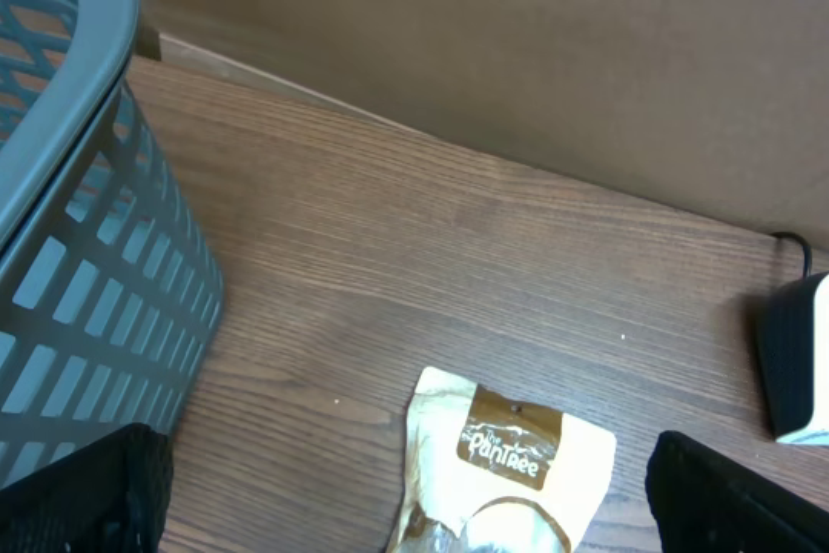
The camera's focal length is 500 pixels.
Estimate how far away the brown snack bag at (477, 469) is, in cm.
36.5
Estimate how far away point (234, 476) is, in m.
0.372
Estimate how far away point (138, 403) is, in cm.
27.9
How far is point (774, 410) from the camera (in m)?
0.380
